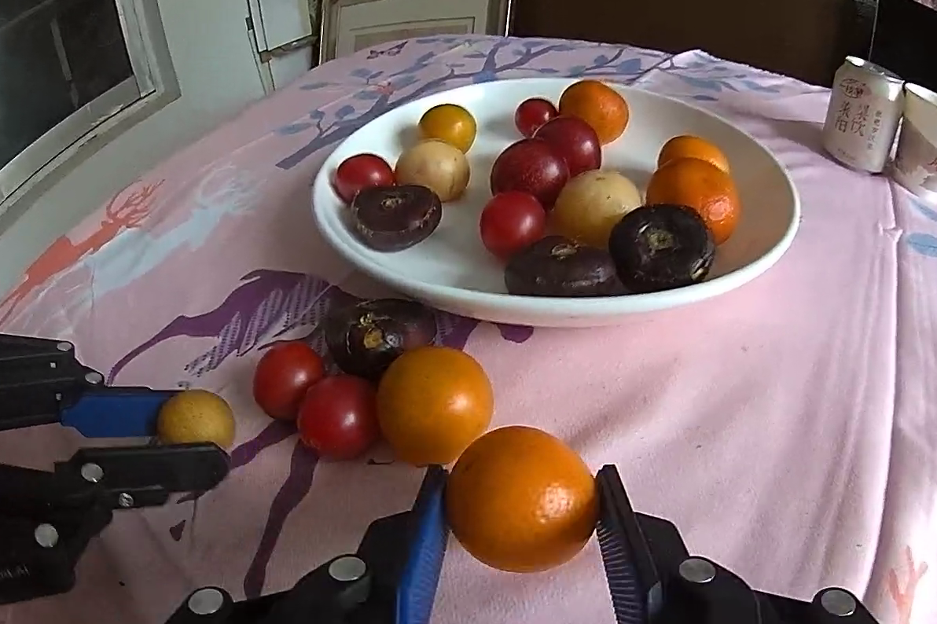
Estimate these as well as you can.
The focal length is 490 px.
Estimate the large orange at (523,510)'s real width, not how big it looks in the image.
36 millimeters
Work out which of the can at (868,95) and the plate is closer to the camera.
The plate
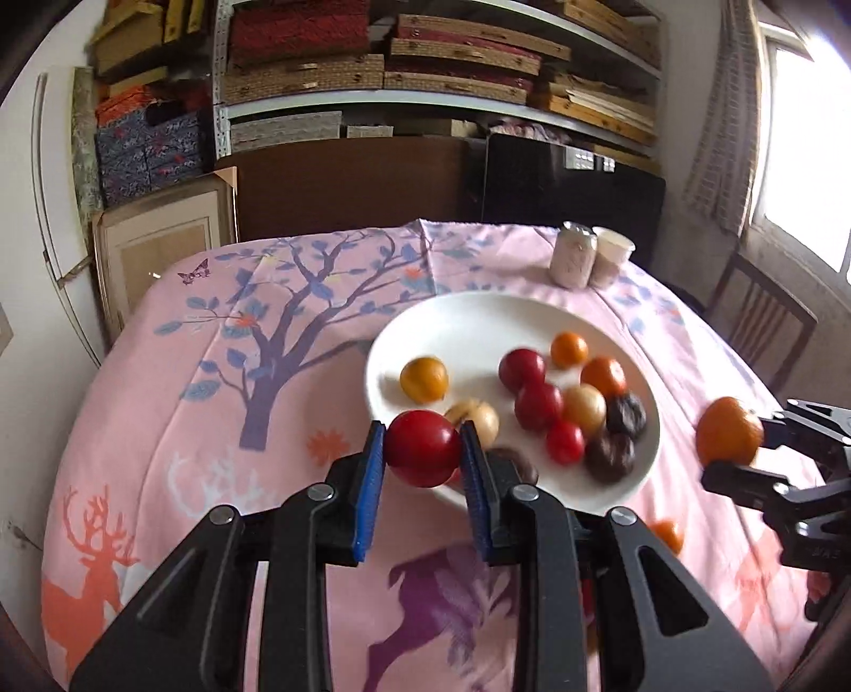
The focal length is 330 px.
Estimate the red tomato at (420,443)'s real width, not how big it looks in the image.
29 millimeters
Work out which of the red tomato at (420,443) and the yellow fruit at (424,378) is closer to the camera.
The red tomato
